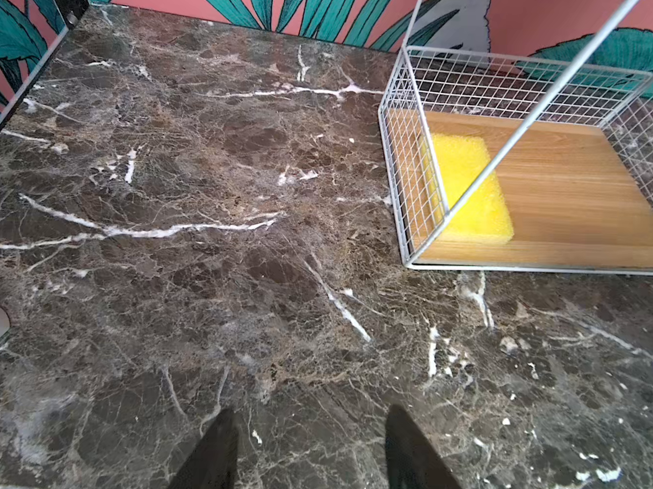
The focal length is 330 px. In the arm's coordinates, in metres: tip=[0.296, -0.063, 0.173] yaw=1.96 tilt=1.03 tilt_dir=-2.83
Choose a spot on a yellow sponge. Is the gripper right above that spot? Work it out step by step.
Yellow sponge: pixel (480, 225)
Going straight down, the gripper lands at: (273, 444)
Error right in the image ≈ 0.179 m
Error up in the image ≈ 0.160 m
Image right, in the arm's axes = (cos(yaw), sin(yaw)) = (cos(1.96), sin(1.96)) = (-0.379, 0.925)
Image up, in the arm's axes = (-sin(yaw), cos(yaw)) = (-0.925, -0.379)
Move = error right × image right + error up × image up = 0.179 × (-0.379, 0.925) + 0.160 × (-0.925, -0.379) = (-0.216, 0.105) m
Goal = tip + move = (0.296, -0.063) + (-0.216, 0.105) = (0.080, 0.042) m
Length of the move = √((-0.216)² + 0.105²) = 0.240 m
Lined up (within 0.02 m)? 0.240 ≥ 0.02, so no
